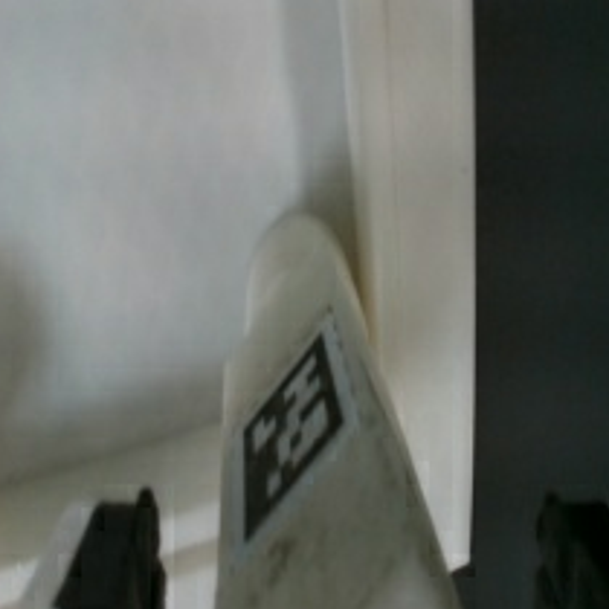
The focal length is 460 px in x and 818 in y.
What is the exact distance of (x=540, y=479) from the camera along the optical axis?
0.176 metres

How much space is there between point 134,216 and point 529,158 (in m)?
0.123

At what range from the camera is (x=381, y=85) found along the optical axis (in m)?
0.108

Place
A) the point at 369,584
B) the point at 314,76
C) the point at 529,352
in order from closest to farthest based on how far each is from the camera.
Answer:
the point at 369,584 → the point at 314,76 → the point at 529,352

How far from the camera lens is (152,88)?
128 mm

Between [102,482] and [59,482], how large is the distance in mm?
15

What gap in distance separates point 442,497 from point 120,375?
0.102m

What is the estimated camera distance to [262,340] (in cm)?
11.1

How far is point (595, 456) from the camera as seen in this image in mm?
177

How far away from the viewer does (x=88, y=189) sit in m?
0.132

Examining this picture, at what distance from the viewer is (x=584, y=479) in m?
0.179

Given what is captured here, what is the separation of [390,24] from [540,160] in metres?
0.071

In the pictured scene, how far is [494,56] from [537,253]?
43mm

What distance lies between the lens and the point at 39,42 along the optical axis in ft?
0.403

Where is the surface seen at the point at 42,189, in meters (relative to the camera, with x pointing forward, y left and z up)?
(0.131, 0.073, 0.018)

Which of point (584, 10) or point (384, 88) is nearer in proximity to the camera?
point (384, 88)

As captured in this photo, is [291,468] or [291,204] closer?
[291,468]

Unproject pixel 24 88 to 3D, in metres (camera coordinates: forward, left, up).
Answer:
(0.125, 0.075, 0.033)

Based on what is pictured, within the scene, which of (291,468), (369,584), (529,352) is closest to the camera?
(369,584)

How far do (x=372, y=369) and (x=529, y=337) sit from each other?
102mm

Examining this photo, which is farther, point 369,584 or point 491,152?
point 491,152

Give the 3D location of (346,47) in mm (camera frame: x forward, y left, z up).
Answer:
(126, -12, 40)

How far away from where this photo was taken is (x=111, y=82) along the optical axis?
0.416 feet
